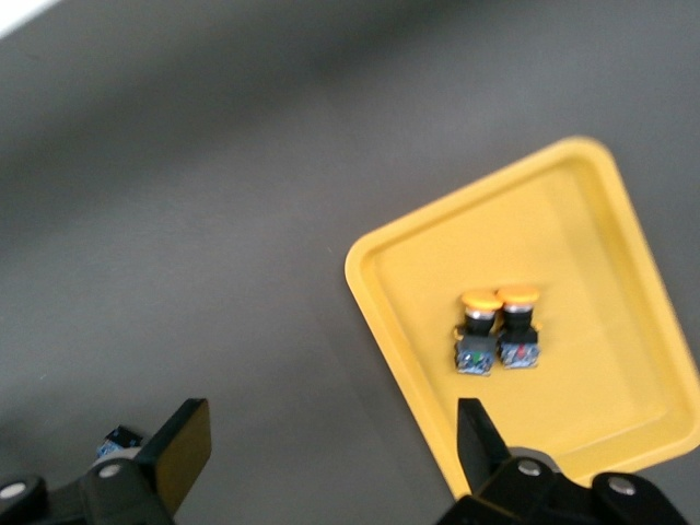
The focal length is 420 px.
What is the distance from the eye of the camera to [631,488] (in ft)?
0.307

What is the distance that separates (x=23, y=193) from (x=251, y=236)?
254 millimetres

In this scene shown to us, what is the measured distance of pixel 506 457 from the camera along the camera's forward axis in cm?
11.3

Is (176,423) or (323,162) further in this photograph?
(323,162)

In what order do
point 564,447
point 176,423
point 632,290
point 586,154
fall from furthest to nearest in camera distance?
point 564,447, point 632,290, point 586,154, point 176,423

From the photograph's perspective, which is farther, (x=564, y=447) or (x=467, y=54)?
(x=564, y=447)

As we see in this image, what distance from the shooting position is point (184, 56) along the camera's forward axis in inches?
16.33

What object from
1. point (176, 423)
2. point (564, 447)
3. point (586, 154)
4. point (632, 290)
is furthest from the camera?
point (564, 447)

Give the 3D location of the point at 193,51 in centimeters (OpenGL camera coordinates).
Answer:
(-15.7, 20.9, -41.3)

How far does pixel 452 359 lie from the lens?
1.460ft

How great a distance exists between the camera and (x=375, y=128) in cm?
41.3

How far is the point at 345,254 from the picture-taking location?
43.8 centimetres

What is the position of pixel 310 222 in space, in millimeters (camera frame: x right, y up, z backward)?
(-44, 43, -435)

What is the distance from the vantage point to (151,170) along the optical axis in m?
0.437

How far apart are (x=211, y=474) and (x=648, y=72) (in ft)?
2.032

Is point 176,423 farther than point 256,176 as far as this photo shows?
No

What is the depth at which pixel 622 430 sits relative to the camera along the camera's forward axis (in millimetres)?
444

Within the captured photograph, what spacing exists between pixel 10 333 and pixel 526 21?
63.8cm

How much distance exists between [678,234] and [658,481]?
0.269 m

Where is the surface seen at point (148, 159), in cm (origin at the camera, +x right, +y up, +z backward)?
(-21.2, 10.9, -43.5)

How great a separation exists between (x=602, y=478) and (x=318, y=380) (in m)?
0.387

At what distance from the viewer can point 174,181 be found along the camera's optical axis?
1.435 ft

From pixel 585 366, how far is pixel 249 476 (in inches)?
15.47
